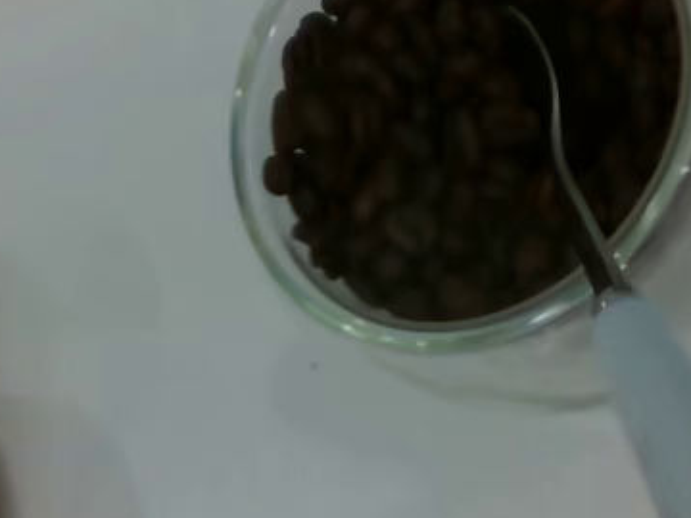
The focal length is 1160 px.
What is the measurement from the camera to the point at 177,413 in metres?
0.315

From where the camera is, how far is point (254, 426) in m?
0.302

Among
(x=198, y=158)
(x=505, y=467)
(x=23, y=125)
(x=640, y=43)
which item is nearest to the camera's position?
(x=640, y=43)

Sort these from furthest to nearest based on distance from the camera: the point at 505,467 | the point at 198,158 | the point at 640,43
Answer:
the point at 198,158 > the point at 505,467 > the point at 640,43

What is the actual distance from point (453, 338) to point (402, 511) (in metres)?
0.095

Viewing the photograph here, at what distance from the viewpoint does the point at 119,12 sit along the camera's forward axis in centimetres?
35.4

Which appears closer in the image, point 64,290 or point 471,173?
point 471,173

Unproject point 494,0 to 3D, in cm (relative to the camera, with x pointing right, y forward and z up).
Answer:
(2.5, 20.8, 4.5)

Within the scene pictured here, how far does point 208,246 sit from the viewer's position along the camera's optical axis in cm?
32.1

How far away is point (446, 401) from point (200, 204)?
94 millimetres

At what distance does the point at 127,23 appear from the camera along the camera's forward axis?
352mm

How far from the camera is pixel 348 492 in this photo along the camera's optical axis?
0.285 m

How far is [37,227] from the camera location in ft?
1.165

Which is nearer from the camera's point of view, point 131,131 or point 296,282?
point 296,282

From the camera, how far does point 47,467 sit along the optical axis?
33.5 cm

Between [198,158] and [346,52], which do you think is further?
[198,158]

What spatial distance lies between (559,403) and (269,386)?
0.077 metres

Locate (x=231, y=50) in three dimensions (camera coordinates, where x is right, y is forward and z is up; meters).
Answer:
(-0.032, 0.329, 0.058)

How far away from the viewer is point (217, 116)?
0.327 m

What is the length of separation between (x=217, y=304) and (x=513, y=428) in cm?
9.1

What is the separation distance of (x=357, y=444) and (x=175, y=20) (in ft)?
0.455

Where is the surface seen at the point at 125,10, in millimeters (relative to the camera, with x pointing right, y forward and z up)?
(-66, 354, 75)

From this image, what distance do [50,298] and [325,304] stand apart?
16.3cm
